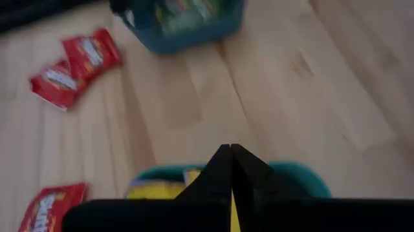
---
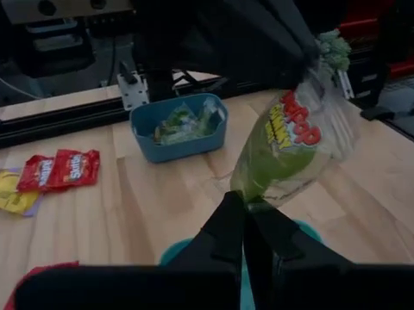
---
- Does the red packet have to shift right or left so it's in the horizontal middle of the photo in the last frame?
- Right
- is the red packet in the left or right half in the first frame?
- Left
